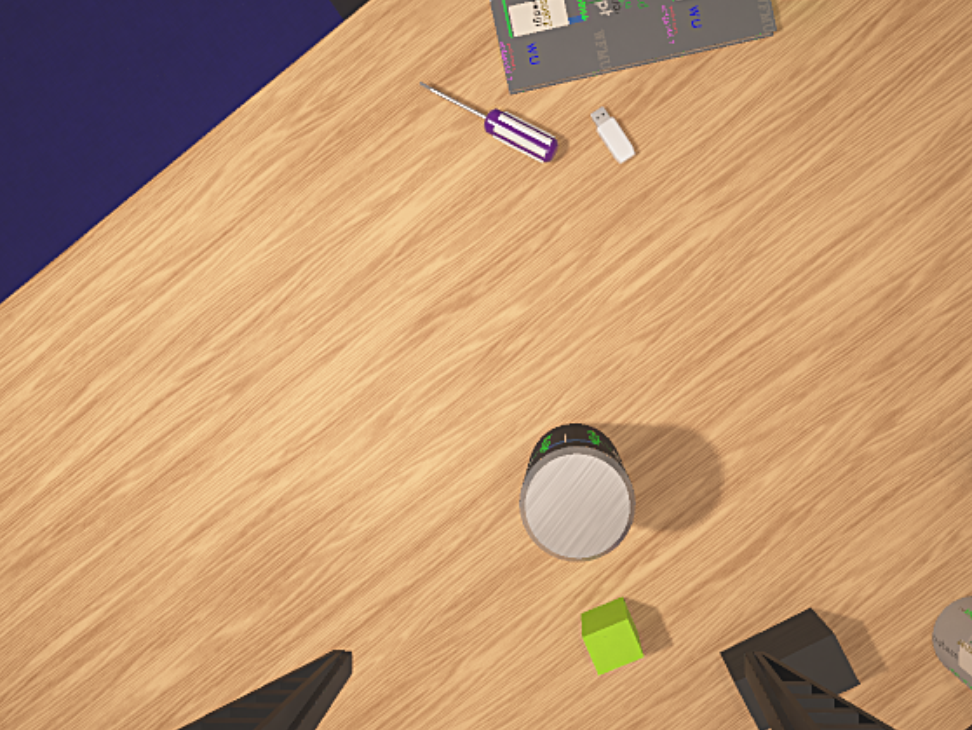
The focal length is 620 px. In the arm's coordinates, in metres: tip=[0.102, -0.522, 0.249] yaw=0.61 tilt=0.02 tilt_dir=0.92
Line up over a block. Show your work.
Block: pixel (610, 636)
Where the gripper would land: (557, 462)
Offset right in the picture ~ 0.036 m
Offset up in the picture ~ -0.146 m
Picture right, in the arm's axes = (cos(yaw), sin(yaw)) = (cos(0.61), sin(0.61)) = (0.820, 0.573)
Picture up, in the arm's axes = (-sin(yaw), cos(yaw)) = (-0.573, 0.820)
Move = offset right * picture right + offset up * picture up = 0.036 * (0.820, 0.573) + (-0.146) * (-0.573, 0.820) = (0.113, -0.099) m
New position = tip + move = (0.102, -0.522) + (0.113, -0.099) = (0.215, -0.621) m
Length of the move = sqrt(0.113**2 + (-0.099)**2) = 0.150 m
Lined up already (within 0.02 m)? 0.150 >= 0.02, so no
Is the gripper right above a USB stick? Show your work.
USB stick: pixel (612, 136)
Where the gripper would land: (557, 462)
Offset right in the picture ~ 0.047 m
Offset up in the picture ~ 0.234 m
Picture right, in the arm's axes = (cos(yaw), sin(yaw)) = (cos(0.61), sin(0.61)) = (0.820, 0.573)
Picture up, in the arm's axes = (-sin(yaw), cos(yaw)) = (-0.573, 0.820)
Move = offset right * picture right + offset up * picture up = 0.047 * (0.820, 0.573) + 0.234 * (-0.573, 0.820) = (-0.096, 0.219) m
New position = tip + move = (0.102, -0.522) + (-0.096, 0.219) = (0.006, -0.303) m
Length of the move = sqrt((-0.096)**2 + 0.219**2) = 0.239 m
Lined up (within 0.02 m)? 0.239 >= 0.02, so no
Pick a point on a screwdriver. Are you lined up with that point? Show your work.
Screwdriver: pixel (511, 131)
Where the gripper would land: (557, 462)
Offset right in the picture ~ -0.032 m
Offset up in the picture ~ 0.237 m
Picture right, in the arm's axes = (cos(yaw), sin(yaw)) = (cos(0.61), sin(0.61)) = (0.820, 0.573)
Picture up, in the arm's axes = (-sin(yaw), cos(yaw)) = (-0.573, 0.820)
Move = offset right * picture right + offset up * picture up = -0.032 * (0.820, 0.573) + 0.237 * (-0.573, 0.820) = (-0.162, 0.176) m
New position = tip + move = (0.102, -0.522) + (-0.162, 0.176) = (-0.060, -0.346) m
Length of the move = sqrt((-0.162)**2 + 0.176**2) = 0.239 m
Lined up (within 0.02 m)? 0.239 >= 0.02, so no
